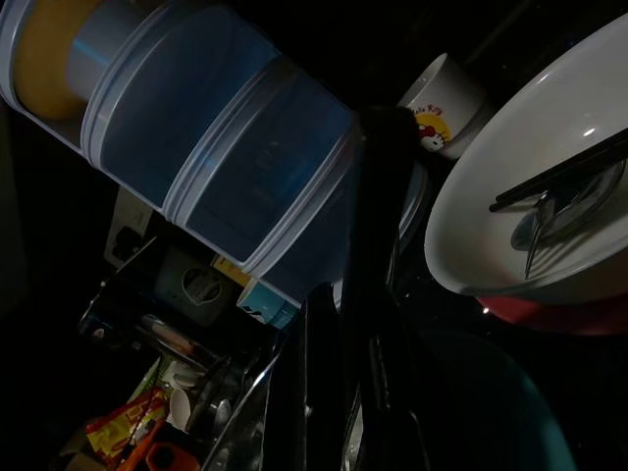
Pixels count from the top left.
> Find the depth of point 512,135. Report lengths in inches. A rough figure will do.
roughly 10 in
> Please report the distance between the lens and point 180,291. Report lengths in inches. A rough figure will do.
roughly 25 in
> How far into the scene is point 537,112, counting from the camera (inches)? A rough figure will do.
roughly 9 in
> Order point 36,118 and point 590,332 by distance to the camera: which is closest?
point 590,332
> What's the distance from my viewpoint to point 309,98 (inches)? A rough figure will do.
roughly 17 in
> How far is point 140,230 from where the picture was taken (inches)? A rough figure will do.
roughly 34 in
